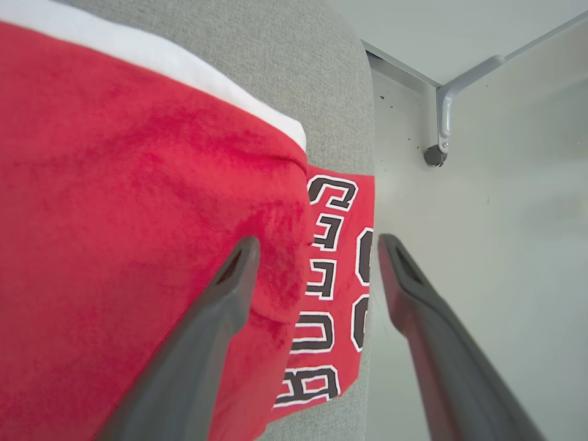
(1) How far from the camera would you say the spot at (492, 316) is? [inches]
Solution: I'd estimate 38.0 in.
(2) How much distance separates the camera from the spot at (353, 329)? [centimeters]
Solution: About 20.8 cm from the camera.
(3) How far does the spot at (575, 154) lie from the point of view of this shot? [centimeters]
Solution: I'd estimate 162.1 cm.
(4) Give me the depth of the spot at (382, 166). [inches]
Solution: Roughly 31.1 in.
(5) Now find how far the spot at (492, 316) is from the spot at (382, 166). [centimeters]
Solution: Looks like 65.3 cm.
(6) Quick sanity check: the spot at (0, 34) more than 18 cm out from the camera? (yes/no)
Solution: No.
